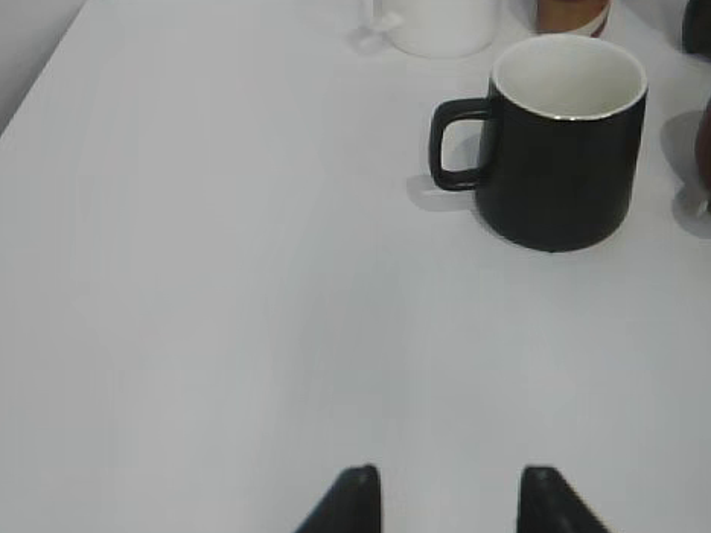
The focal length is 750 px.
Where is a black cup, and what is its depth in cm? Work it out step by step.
Pixel: (557, 189)
Edges: (517, 243), (552, 37)
Size in pixels = sqrt((552 - 517)^2 + (243 - 37)^2) = 209 px
Physical size: about 11.2 cm
Depth = focal length * physical size / size in pixels = 750 * 11.2 / 209 = 40.2 cm
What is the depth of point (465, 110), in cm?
39.5
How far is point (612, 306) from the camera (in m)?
0.388
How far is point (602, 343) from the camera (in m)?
0.371
